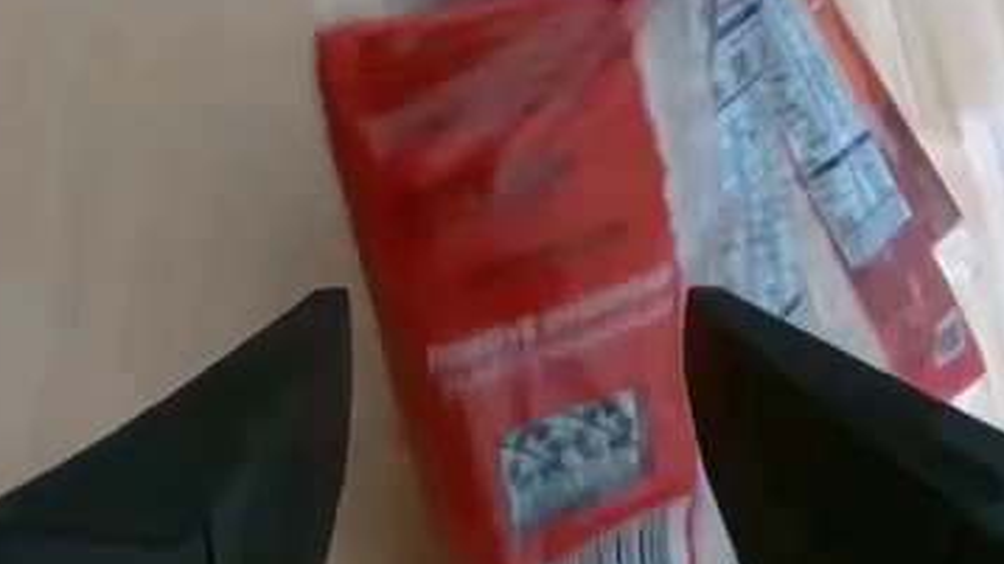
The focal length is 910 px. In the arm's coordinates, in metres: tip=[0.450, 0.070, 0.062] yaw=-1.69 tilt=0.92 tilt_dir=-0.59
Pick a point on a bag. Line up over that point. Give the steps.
Bag: at (506, 220)
Going straight down, the gripper lands at: (467, 344)
Gap right in the picture ≈ 0.000 m
Gap up in the picture ≈ 0.014 m
Picture right, in the arm's axes = (cos(yaw), sin(yaw)) = (cos(-1.69), sin(-1.69)) = (-0.119, -0.993)
Picture up, in the arm's axes = (-sin(yaw), cos(yaw)) = (0.993, -0.119)
Move = gap right × picture right + gap up × picture up = 0.000 × (-0.119, -0.993) + 0.014 × (0.993, -0.119) = (0.014, -0.002) m
New position = tip + move = (0.450, 0.070) + (0.014, -0.002) = (0.464, 0.068) m
Length of the move = √(0.014² + (-0.002)²) = 0.014 m
Lined up before the move (within 0.02 m)? 0.014 < 0.02, so yes
